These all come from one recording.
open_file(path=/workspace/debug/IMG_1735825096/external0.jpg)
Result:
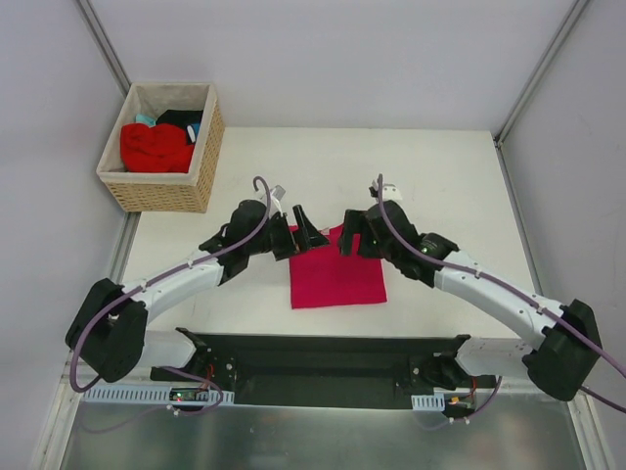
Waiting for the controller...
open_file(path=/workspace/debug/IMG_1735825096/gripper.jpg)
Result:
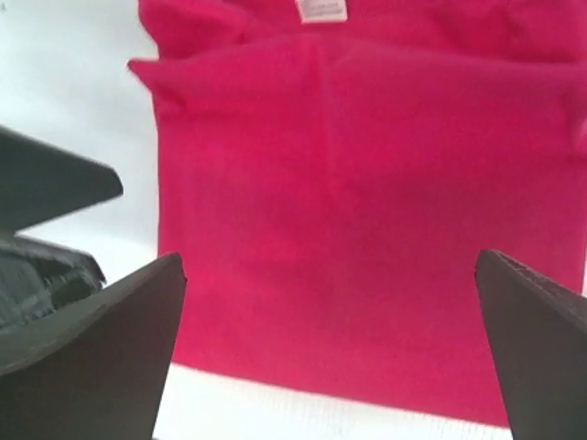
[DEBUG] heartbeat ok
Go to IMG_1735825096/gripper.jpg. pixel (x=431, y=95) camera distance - 10.6 in.
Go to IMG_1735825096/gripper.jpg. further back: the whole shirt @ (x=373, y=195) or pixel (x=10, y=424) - The whole shirt @ (x=373, y=195).
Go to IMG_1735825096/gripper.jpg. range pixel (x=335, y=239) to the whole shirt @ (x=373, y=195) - 1.3 in.
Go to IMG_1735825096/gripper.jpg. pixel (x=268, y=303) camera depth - 12.4 in.
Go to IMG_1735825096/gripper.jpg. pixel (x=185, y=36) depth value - 12.3 in.
